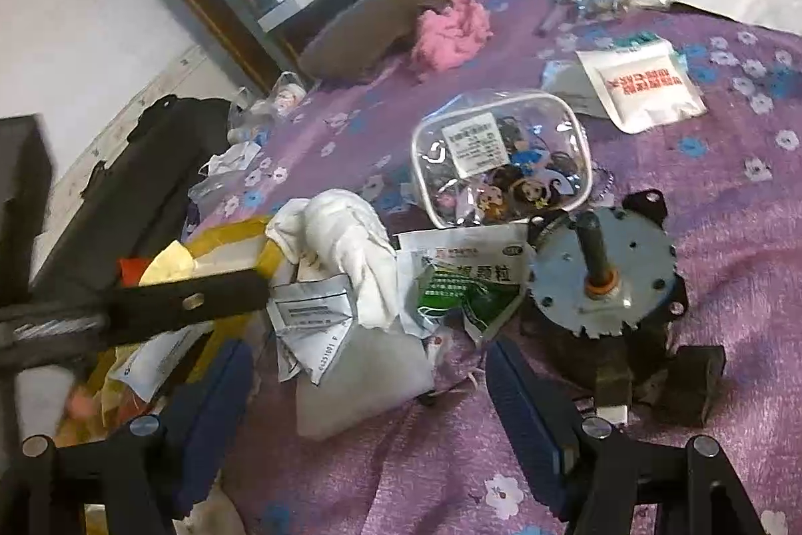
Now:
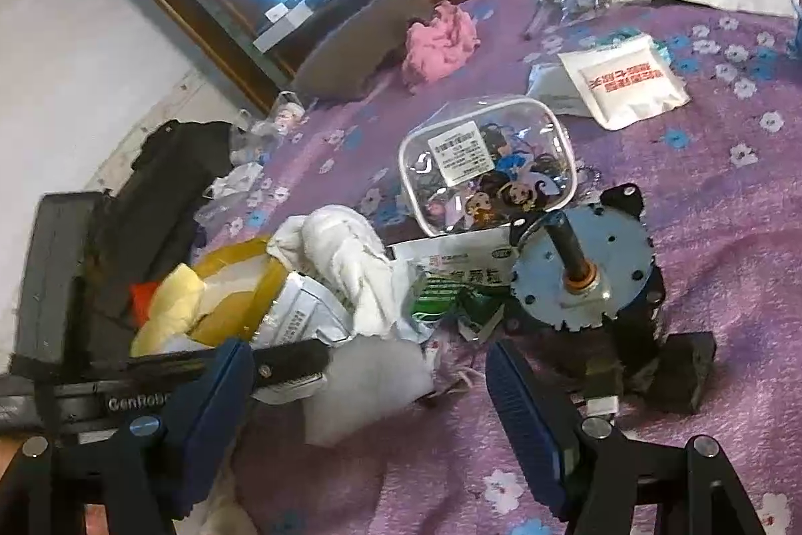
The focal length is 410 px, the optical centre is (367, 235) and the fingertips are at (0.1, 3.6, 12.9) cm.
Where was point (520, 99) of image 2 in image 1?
[540, 94]
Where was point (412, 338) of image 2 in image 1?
[415, 332]
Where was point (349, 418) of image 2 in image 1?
[344, 412]
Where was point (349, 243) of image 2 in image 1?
[354, 230]
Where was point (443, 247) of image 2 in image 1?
[451, 240]
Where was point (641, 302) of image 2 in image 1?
[661, 313]
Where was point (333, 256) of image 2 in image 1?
[336, 242]
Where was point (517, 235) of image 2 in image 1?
[535, 233]
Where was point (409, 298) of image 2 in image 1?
[414, 291]
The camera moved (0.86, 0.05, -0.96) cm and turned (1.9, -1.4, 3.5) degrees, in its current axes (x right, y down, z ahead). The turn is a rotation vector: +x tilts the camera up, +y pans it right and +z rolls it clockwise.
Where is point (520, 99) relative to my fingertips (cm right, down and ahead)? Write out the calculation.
Match in image 1: (540, 94)
Lens distortion: too large to triangulate
Estimated depth ≈ 21.2 cm
Right of the camera ≈ 8.7 cm
Down from the camera ≈ -7.7 cm
Offset = (right, down, depth) - fingertips = (8.7, -7.7, 21.2) - (0.1, 3.6, 12.9) = (8.6, -11.3, 8.3) cm
Between the fingers? no
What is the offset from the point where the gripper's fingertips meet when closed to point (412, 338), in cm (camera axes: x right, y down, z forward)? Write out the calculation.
Match in image 1: (415, 332)
Lens distortion: small
Corrected for the turn = (415, 332) rotated by (-1.9, 1.4, -3.5) degrees = (432, 343)
Shift in x = 432 - 412 = 20 px
Pixels from centre = 432 - 367 = 65 px
Depth = (focal length × move right - pixels from centre × move ahead) / shift = (410 × 0.86 - 65 × (-0.96)) / 20 = (352.6 - (-62.4)) / 20 = 415 / 20 = 20.8 cm
Right of the camera = (x - centre x) × depth / focal length = (412 - 367) × 20.8 / 410 = 2.3 cm
Down from the camera = (y - centre y) × depth / focal length = (338 - 235) × 20.8 / 410 = 5.2 cm
Offset = (right, down, depth) - fingertips = (2.3, 5.2, 20.8) - (0.1, 3.6, 12.9) = (2.2, 1.6, 7.9) cm
Between the fingers? no
